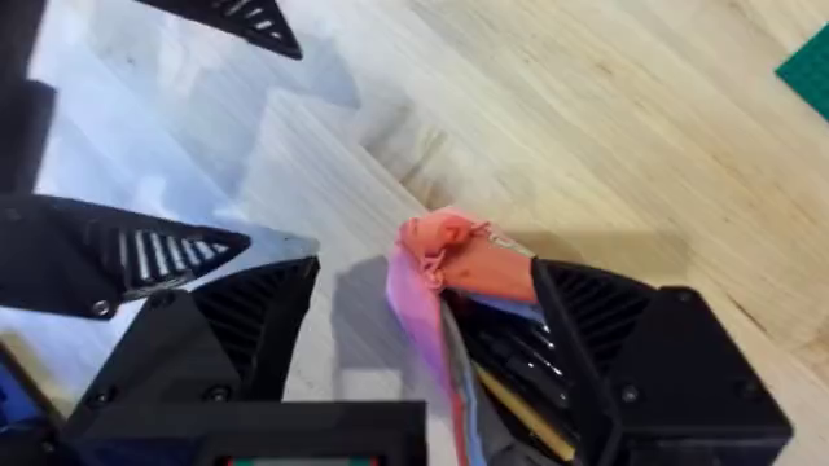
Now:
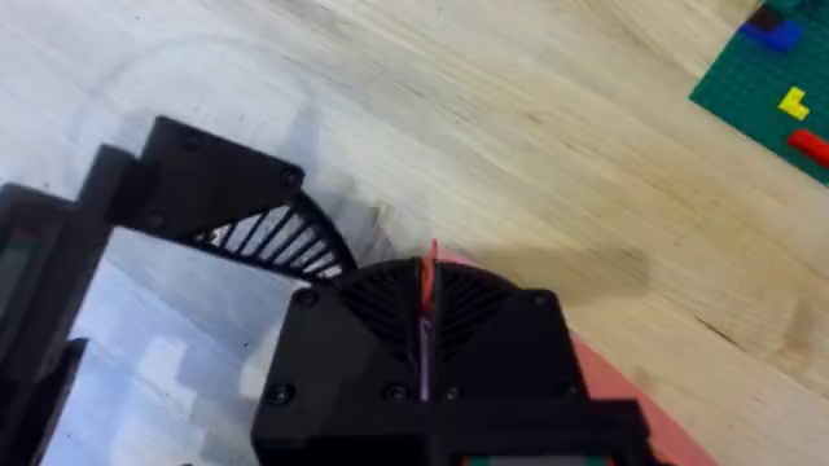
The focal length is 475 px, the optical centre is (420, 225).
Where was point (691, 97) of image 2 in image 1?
[776, 72]
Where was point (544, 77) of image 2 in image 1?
[624, 27]
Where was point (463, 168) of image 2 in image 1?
[522, 108]
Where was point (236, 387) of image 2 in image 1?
hidden
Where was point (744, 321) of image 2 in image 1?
[777, 308]
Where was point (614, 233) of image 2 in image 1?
[662, 198]
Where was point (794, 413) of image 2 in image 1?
[807, 407]
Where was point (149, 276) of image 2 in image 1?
[207, 161]
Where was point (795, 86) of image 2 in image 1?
out of view
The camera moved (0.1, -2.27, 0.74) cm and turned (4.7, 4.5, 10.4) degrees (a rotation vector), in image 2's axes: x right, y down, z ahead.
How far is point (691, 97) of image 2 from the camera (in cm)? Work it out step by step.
In image 1: (776, 72)
Lens distortion: small
Without the rotation = (776, 72) rotated by (-4.7, -4.5, -10.4) degrees = (686, 67)
Disparity in y = 67 − 97 = -30 px
Pixels from centre = 67 − 225 = -158 px
Depth = (focal length × move down − pixels from centre × move ahead) ÷ disparity = (475 × (-2.27) − (-158) × 0.74) ÷ (-30) = (-1078.25 − (-116.92)) ÷ (-30) = -961.33 ÷ (-30) = 32.0 cm
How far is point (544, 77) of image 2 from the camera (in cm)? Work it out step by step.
In image 1: (624, 27)
Lens distortion: small
Without the rotation = (624, 27) rotated by (-4.7, -4.5, -10.4) degrees = (543, 48)
Disparity in y = 48 − 77 = -29 px
Pixels from centre = 48 − 225 = -177 px
Depth = (focal length × move down − pixels from centre × move ahead) ÷ disparity = (475 × (-2.27) − (-177) × 0.74) ÷ (-29) = (-1078.25 − (-130.98)) ÷ (-29) = -947.27 ÷ (-29) = 32.7 cm
